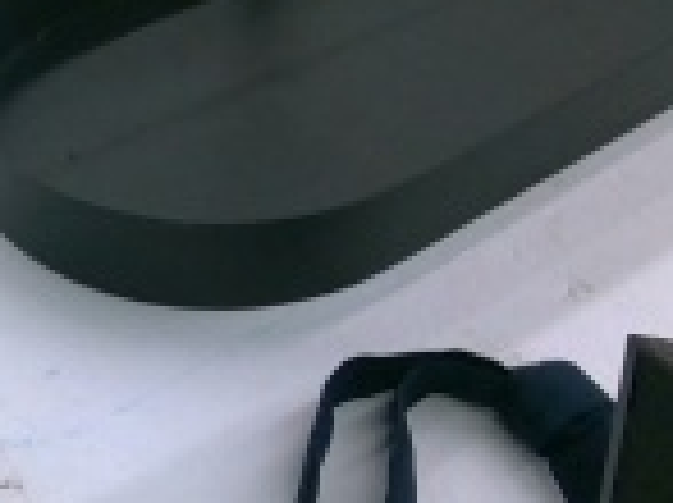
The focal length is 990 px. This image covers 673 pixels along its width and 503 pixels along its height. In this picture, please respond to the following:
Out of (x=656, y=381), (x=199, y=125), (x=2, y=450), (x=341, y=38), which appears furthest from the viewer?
(x=341, y=38)

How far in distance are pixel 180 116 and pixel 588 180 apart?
0.118 m

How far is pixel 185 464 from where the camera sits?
21.2 centimetres

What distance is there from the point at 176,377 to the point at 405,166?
0.101m

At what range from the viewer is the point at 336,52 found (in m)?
0.336

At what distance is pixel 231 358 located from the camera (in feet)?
0.774

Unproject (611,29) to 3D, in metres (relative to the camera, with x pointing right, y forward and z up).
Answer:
(0.087, 0.360, 0.072)

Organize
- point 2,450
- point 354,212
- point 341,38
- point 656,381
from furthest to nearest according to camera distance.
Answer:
point 341,38
point 354,212
point 2,450
point 656,381

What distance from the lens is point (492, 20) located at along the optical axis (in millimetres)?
358

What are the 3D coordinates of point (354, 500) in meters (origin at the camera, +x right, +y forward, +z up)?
(0.003, 0.213, -0.053)

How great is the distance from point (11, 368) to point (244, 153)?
10.1 cm

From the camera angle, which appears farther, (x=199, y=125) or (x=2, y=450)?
(x=199, y=125)

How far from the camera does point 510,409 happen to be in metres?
0.233

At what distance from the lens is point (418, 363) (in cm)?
23.3

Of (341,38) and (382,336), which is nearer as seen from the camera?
(382,336)

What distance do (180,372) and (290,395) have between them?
2.6cm

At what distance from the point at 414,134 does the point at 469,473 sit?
0.119 m

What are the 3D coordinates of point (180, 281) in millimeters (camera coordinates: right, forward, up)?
(-38, 240, -7)

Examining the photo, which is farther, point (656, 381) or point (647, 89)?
point (647, 89)

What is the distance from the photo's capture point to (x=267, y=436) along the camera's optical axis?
8.70 inches

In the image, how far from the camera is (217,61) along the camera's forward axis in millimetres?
325

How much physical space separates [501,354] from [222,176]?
92mm

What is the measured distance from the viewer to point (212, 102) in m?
0.309
